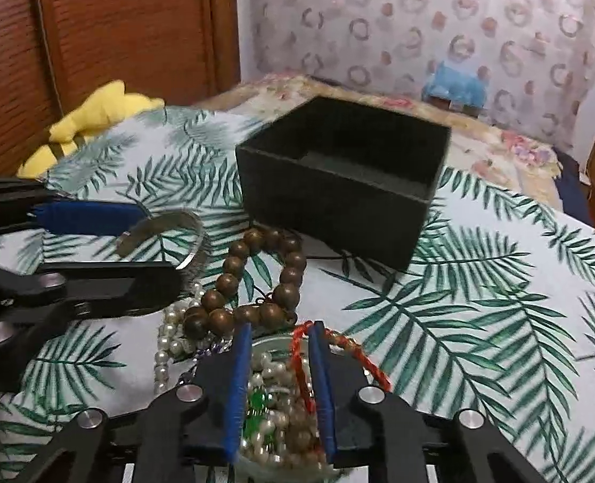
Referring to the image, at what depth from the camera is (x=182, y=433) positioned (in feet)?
0.203

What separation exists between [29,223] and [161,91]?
115.4 cm

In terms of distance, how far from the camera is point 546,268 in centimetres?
20.4

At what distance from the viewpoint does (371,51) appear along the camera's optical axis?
176.0cm

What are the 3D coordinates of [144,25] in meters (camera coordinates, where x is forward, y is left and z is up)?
(0.861, 0.513, 0.752)

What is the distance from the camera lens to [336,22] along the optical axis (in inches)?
67.79

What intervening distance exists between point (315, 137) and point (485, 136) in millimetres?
1092

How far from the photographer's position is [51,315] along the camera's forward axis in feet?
0.234

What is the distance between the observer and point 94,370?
0.148 meters

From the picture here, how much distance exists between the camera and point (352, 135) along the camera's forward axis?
0.947 ft

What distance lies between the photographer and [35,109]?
0.662m

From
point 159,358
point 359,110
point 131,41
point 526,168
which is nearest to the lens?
point 159,358

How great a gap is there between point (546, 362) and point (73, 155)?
0.515m

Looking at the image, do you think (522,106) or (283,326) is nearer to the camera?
(283,326)

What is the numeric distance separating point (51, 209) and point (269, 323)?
0.408 ft

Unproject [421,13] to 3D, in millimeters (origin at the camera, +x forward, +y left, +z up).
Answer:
(1475, -738, 1334)

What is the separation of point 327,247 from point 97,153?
30.8 cm

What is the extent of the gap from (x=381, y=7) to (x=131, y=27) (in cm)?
144.8

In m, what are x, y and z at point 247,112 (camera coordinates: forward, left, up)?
(1.070, 0.169, 0.449)

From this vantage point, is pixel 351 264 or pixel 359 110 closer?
pixel 351 264

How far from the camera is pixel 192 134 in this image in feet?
1.172

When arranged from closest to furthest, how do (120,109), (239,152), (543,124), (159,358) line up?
1. (159,358)
2. (239,152)
3. (120,109)
4. (543,124)

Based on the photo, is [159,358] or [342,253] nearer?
[159,358]
